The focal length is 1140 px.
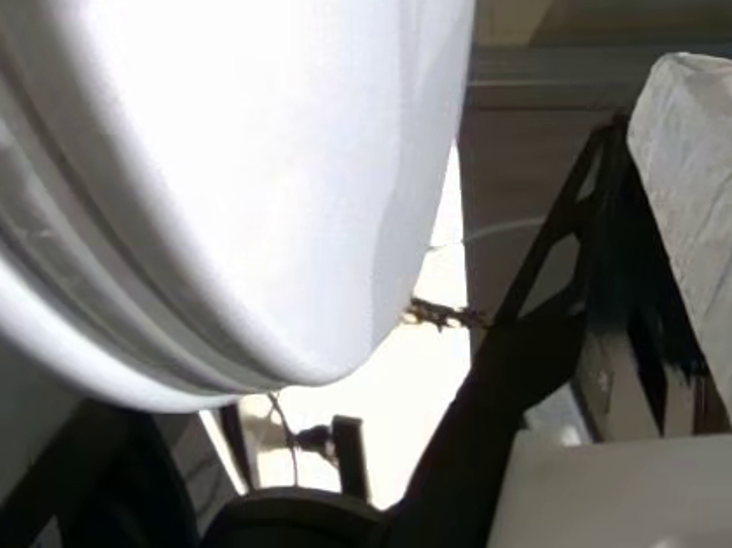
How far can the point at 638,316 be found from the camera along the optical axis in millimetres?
610

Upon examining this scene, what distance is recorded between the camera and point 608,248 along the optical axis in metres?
0.598

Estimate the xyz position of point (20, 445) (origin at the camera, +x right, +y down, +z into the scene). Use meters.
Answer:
(-0.155, 0.078, 0.500)

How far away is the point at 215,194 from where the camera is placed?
0.610 feet

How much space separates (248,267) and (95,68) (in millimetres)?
67

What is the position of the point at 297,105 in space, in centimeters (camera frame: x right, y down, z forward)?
(-1.4, -3.3, 22.0)

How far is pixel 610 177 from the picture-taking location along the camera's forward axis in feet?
2.110

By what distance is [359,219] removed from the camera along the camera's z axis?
0.267 meters

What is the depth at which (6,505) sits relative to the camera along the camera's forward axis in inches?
19.43

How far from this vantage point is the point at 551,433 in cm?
46.8

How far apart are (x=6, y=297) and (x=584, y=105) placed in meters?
1.174

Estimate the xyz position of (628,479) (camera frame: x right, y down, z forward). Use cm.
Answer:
(8.9, 7.1, 43.2)

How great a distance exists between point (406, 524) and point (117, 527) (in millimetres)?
266

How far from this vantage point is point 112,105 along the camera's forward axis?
0.490 feet

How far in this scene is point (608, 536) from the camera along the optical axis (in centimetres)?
41.2
